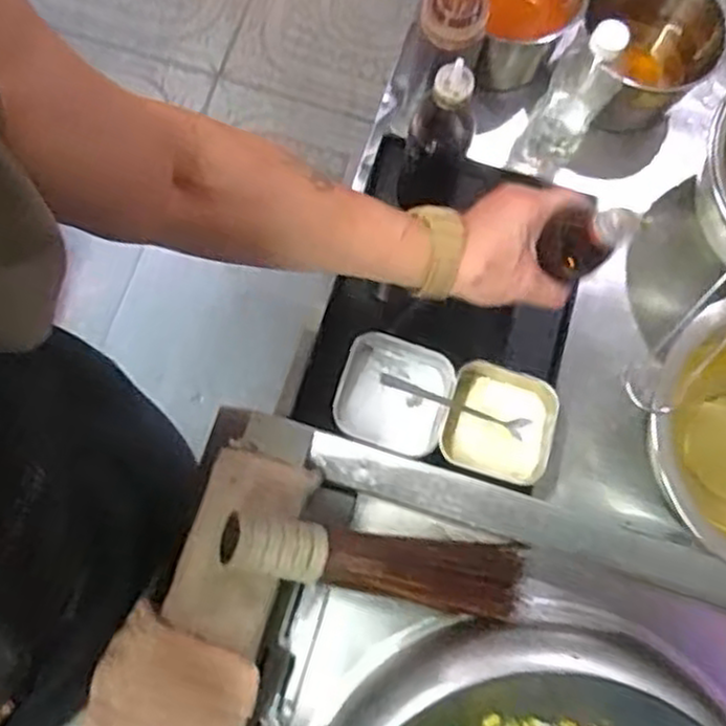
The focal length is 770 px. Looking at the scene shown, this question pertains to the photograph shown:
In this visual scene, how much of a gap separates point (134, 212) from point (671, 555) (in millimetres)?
542

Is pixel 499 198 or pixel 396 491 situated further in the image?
pixel 396 491

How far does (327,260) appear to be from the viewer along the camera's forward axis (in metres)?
0.595

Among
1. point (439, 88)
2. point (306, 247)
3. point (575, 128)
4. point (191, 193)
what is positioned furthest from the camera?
point (575, 128)

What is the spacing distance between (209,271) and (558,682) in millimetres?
1261

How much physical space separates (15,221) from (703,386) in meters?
0.721

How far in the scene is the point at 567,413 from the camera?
838 mm

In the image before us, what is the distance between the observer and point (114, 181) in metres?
0.430

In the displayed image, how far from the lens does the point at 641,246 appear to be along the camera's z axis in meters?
0.930

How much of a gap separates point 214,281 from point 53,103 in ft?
4.475

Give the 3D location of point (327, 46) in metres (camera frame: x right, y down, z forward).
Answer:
(-0.081, -0.719, 1.711)

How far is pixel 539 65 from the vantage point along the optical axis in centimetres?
90.5

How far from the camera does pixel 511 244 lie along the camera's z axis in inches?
24.90

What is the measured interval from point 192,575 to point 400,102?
543mm

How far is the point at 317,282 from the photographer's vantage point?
164.7 centimetres

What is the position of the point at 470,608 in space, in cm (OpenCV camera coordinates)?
(9.5, 21.6, 70.3)

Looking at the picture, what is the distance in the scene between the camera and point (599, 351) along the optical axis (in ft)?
2.727

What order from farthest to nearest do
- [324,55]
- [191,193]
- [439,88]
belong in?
[324,55], [439,88], [191,193]

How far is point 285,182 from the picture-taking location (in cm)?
52.8

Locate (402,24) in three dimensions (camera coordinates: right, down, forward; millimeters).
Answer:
(89, -759, 1687)

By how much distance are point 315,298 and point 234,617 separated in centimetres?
104.9

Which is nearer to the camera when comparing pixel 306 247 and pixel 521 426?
pixel 306 247

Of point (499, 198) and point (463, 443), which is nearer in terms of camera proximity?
point (499, 198)
